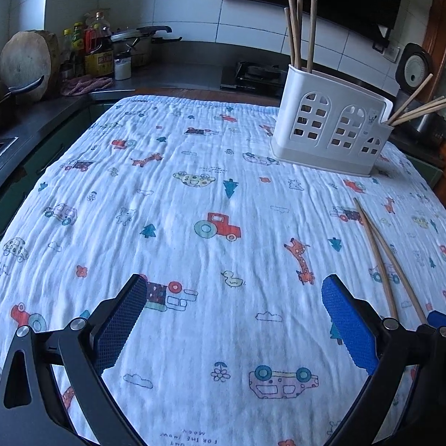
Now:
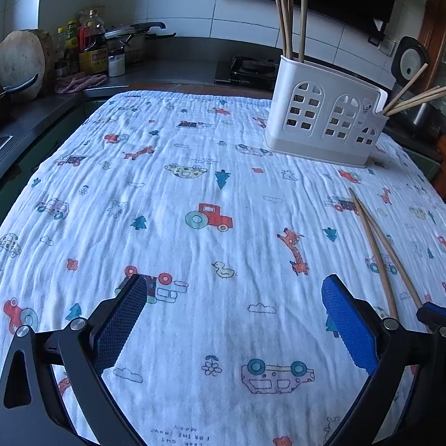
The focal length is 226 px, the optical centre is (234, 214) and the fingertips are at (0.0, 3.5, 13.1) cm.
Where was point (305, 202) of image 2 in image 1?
[311, 212]
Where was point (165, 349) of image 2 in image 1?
[175, 356]
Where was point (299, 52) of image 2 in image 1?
[308, 62]
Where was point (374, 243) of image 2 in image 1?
[377, 252]
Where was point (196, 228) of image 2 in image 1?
[205, 237]
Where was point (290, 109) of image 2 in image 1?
[298, 119]
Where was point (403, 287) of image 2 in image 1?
[404, 296]
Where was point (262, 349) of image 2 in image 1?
[269, 356]
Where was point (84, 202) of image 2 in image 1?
[93, 209]
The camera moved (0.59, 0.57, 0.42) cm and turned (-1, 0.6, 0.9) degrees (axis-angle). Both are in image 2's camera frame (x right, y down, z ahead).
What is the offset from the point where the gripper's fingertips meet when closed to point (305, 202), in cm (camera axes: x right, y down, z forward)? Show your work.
Match in image 1: (311, 212)
Lens distortion: small
Without the rotation = (311, 212) rotated by (1, -0.6, -0.9) degrees = (308, 207)
Shift in y = 207 - 202 = 5 px, too small to triangulate
Estimated depth: about 25.5 cm
Right of the camera: about 8.2 cm
Down from the camera: about -1.3 cm
Offset = (right, down, depth) - fingertips = (8.2, -1.3, 25.5) - (0.0, 3.5, 13.1) = (8.2, -4.8, 12.4) cm
Would the fingertips close on that exact spot? no
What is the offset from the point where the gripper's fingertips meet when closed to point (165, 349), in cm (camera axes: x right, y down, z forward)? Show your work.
Match in image 1: (175, 356)
Lens distortion: too large to triangulate
Estimated depth: about 13.1 cm
Right of the camera: about -4.8 cm
Down from the camera: about 9.4 cm
Offset = (right, down, depth) - fingertips = (-4.8, 9.4, 13.1) - (0.0, 3.5, 13.1) = (-4.8, 5.9, 0.0) cm
Would the fingertips close on that exact spot? no
